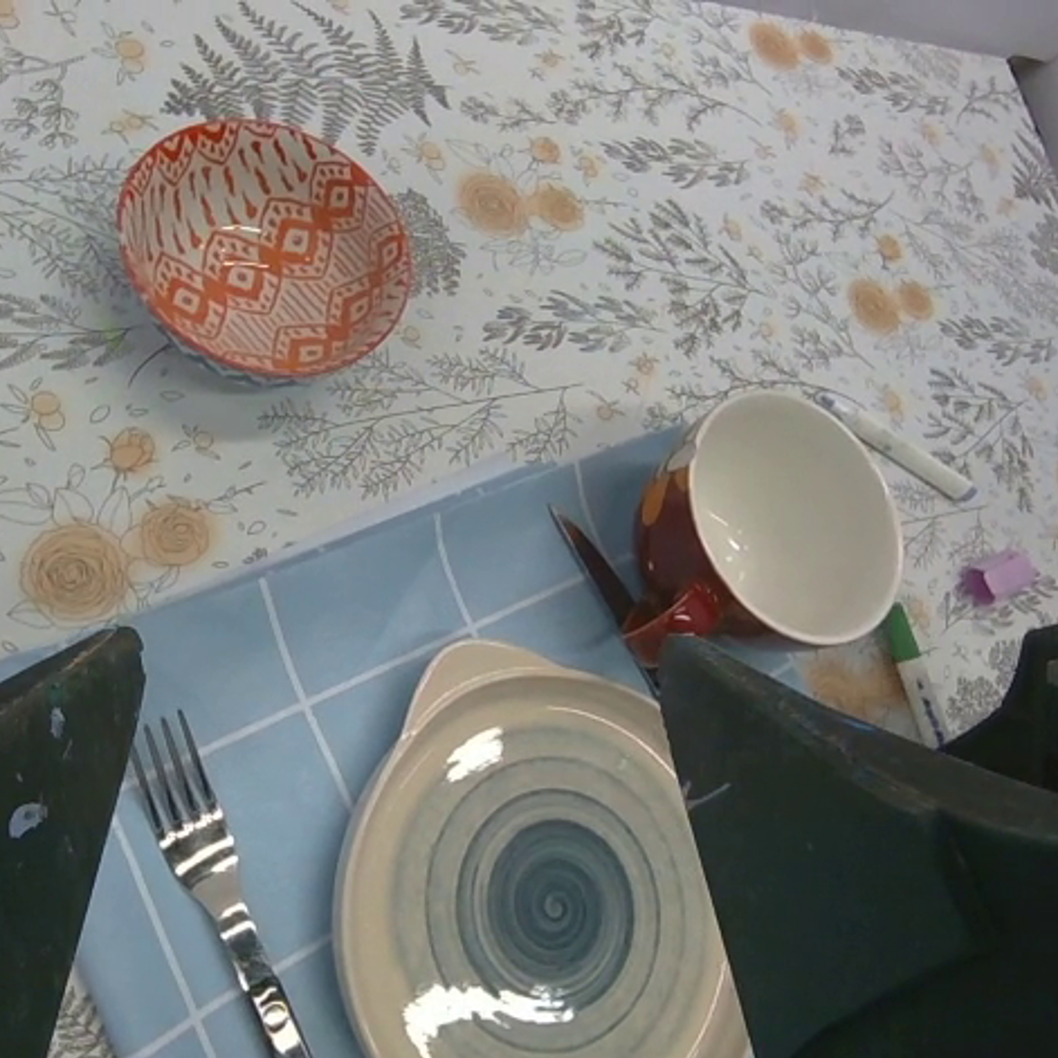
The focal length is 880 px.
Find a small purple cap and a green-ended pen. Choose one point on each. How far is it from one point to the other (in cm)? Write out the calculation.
Small purple cap: at (996, 578), depth ≈ 48.6 cm
Green-ended pen: at (922, 690), depth ≈ 46.1 cm
Difference in the image plane ≈ 8.1 cm
Depth difference = 48.6 − 46.1 = 2.5 cm
Total distance = √(difference in the image plane² + depth difference²) = √(8.1² + 2.5²) = 8.5 cm
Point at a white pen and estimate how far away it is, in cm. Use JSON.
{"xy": [901, 454], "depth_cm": 50.5}
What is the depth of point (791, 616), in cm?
39.1
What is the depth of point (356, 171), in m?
0.37
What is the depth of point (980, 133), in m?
0.65
